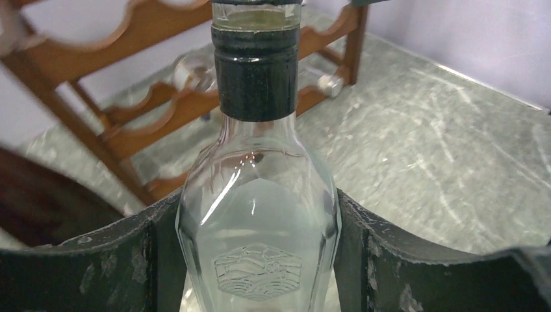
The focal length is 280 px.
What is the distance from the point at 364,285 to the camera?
0.082 m

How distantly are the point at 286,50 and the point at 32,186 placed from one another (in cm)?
24.3

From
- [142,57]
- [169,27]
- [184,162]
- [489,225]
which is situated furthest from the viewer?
[142,57]

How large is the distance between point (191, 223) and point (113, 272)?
3.9 cm

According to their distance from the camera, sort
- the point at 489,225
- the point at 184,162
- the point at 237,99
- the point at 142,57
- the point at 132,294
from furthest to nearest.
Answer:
the point at 142,57
the point at 184,162
the point at 489,225
the point at 237,99
the point at 132,294

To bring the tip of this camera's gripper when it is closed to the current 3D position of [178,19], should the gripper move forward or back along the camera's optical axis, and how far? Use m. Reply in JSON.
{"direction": "forward", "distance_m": 0.123}

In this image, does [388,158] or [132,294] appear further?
[388,158]

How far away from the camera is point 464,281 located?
0.044m

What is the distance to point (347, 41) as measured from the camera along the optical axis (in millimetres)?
484

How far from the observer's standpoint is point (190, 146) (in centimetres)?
48.6

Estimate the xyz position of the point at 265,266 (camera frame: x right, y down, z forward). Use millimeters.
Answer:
(-4, 41, 106)

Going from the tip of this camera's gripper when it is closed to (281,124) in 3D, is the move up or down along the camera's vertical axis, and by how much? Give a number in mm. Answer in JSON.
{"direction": "up", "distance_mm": 30}

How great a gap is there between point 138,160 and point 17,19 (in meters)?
0.241

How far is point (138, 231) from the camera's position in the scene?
0.277 feet

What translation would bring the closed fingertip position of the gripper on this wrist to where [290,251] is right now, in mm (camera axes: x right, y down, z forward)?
(12, 18, -43)

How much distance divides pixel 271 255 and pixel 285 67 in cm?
6.7

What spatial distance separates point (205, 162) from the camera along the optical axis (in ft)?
0.357

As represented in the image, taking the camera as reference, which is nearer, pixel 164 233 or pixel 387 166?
pixel 164 233

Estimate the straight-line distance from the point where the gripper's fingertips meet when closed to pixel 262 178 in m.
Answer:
0.048

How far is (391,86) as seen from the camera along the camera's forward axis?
0.527 metres

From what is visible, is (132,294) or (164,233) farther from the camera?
(164,233)

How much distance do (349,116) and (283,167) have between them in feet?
1.359

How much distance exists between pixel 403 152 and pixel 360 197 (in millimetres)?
108

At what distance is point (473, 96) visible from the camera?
491 millimetres

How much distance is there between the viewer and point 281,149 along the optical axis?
0.345 feet

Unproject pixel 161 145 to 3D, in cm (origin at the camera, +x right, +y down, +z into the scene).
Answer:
(-19.9, -2.1, 49.3)

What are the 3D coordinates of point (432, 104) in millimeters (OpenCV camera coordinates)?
(277, -94, 490)
